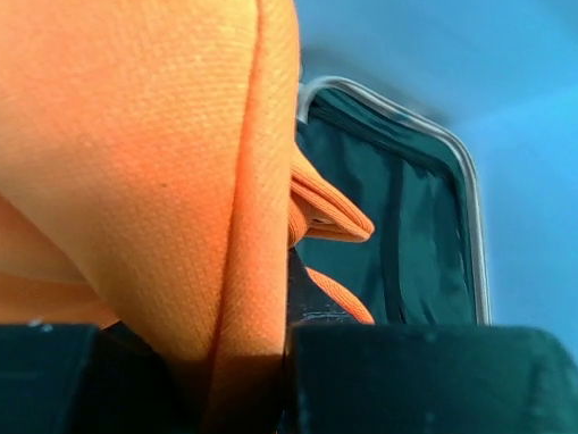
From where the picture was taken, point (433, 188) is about 70 cm away.
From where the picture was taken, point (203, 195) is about 7 cm away.
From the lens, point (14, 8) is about 7 cm away.
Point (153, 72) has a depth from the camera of 7 cm.
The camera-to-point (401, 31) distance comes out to 53 cm.
